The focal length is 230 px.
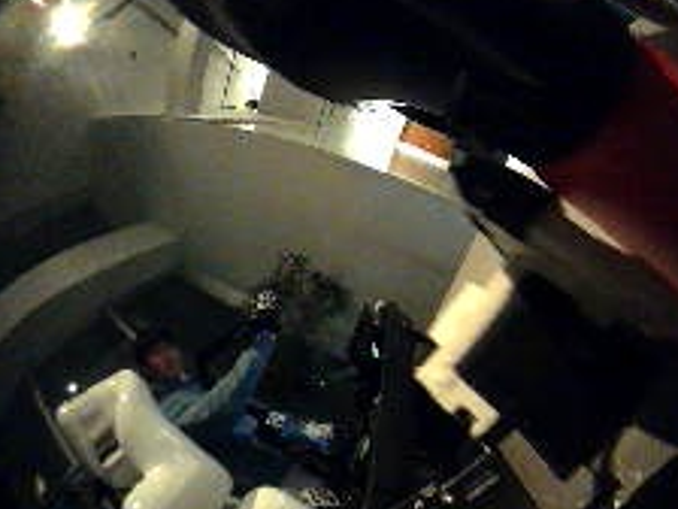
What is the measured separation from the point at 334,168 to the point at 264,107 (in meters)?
3.045

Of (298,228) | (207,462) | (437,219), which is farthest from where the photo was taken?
(298,228)

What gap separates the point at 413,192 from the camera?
160.4 cm

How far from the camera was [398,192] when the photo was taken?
1.642 m

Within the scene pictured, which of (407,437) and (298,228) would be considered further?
(298,228)

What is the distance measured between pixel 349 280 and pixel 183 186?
2198 millimetres

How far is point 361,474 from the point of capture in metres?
0.390

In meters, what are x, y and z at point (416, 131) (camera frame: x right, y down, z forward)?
(1.640, -2.837, 4.752)

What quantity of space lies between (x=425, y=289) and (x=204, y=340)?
98.46 inches

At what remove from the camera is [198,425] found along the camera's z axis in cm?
58.5

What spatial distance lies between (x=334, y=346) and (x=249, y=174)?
1950 millimetres

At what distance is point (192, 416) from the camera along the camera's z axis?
59.8 cm

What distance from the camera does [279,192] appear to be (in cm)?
198.7

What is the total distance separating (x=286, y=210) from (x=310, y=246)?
384 millimetres

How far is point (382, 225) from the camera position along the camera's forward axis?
5.819 feet

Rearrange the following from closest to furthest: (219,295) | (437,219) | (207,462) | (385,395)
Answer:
(207,462) < (385,395) < (437,219) < (219,295)

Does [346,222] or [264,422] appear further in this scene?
[346,222]

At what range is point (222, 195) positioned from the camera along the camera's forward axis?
223.4cm

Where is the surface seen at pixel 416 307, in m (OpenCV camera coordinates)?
(0.681, 0.464, 1.922)

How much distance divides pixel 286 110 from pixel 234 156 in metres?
2.187

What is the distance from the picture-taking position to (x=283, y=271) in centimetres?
218.5

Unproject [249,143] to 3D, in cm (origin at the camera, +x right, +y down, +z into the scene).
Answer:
(-80.6, -98.6, 192.8)

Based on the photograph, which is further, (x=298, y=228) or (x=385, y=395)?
(x=298, y=228)
